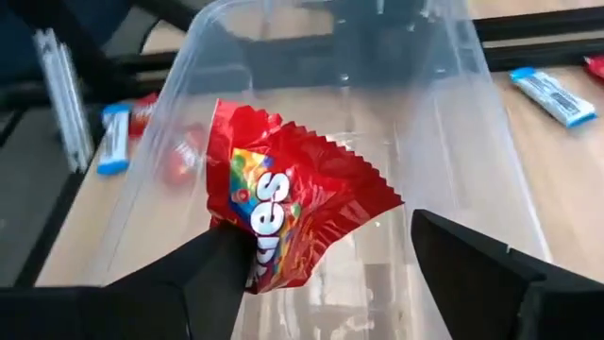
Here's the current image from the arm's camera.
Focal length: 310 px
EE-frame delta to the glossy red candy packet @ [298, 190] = 1.3 centimetres left / 1.7 centimetres up / 1.0 centimetres back
